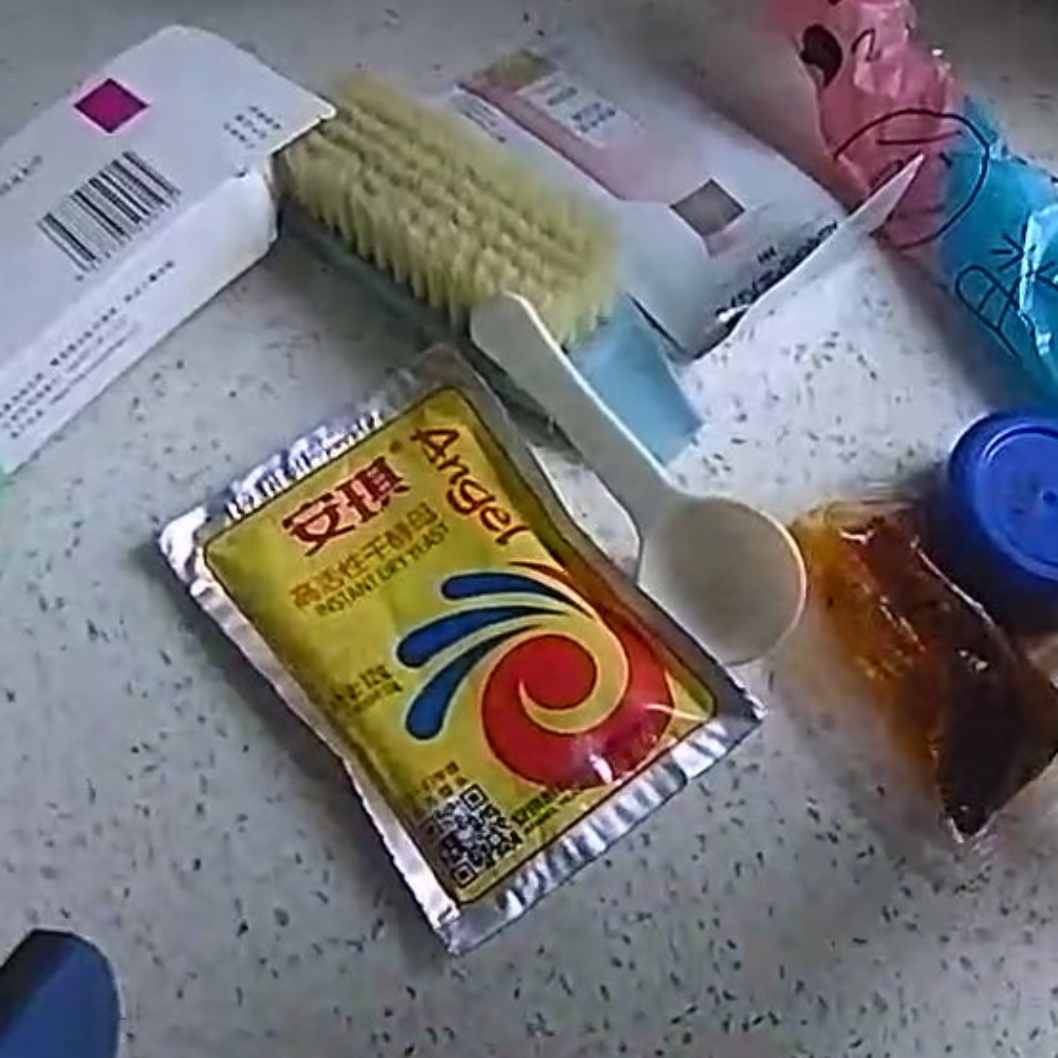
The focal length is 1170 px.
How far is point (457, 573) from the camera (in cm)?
22.7
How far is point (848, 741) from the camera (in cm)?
22.0
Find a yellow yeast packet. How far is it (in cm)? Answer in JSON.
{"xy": [463, 644], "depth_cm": 22.1}
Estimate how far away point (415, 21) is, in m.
0.30
